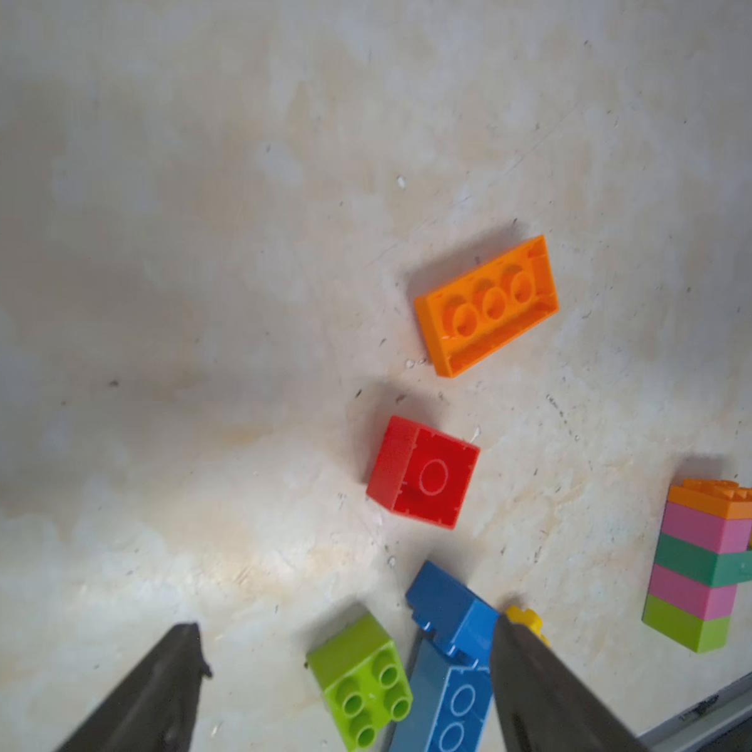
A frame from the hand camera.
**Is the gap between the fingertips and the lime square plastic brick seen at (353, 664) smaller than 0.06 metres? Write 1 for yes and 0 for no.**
0

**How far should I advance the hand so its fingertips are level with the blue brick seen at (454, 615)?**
0.047 metres.

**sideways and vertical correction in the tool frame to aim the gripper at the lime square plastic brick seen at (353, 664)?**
Right by 0.006 metres and down by 0.064 metres.

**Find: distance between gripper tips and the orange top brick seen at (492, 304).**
0.132 metres.

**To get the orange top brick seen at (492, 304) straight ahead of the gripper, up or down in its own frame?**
Up.

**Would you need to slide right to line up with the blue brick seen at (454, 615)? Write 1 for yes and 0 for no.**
1

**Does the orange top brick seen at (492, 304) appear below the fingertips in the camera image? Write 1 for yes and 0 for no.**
0.

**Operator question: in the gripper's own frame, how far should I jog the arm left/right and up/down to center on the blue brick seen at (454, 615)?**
Right by 0.045 metres and down by 0.054 metres.

